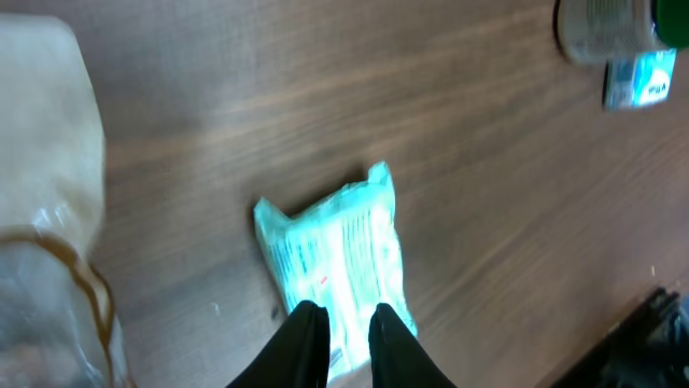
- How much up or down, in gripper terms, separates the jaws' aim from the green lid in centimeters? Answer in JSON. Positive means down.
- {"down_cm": -7.4}
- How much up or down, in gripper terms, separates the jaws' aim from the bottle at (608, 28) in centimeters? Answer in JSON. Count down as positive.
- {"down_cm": -7.1}
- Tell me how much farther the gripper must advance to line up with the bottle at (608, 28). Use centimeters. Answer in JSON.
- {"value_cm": 18.3}
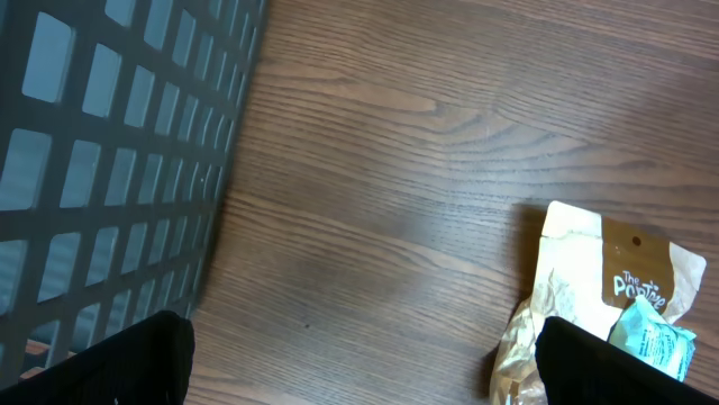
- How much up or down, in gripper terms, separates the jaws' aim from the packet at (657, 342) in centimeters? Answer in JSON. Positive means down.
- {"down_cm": 11.3}
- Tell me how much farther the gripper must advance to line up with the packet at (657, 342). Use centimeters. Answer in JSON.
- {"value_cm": 10.2}
